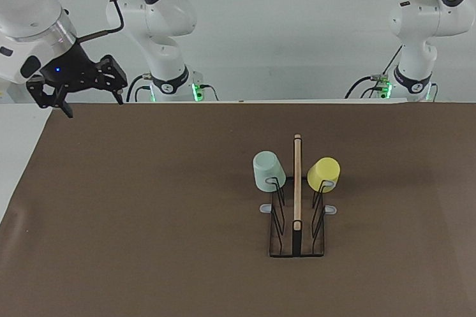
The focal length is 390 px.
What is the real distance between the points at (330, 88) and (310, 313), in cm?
140.3
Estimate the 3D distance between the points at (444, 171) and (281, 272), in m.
0.54
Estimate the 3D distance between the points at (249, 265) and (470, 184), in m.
0.64
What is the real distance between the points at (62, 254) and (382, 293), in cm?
76.1
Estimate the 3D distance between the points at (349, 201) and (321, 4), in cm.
99.8
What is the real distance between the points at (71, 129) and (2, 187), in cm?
23.9
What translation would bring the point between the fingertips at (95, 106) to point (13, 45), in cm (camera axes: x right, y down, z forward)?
-0.8, -4.6, -20.6
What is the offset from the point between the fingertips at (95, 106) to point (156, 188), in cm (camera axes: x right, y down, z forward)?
0.6, 16.2, 31.2
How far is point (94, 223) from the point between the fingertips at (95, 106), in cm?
37.4
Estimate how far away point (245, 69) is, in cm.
190.3
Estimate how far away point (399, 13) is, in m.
1.12
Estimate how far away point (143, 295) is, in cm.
88.2
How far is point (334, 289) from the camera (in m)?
0.90
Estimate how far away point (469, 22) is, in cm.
113.5
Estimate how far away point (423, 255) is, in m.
0.95
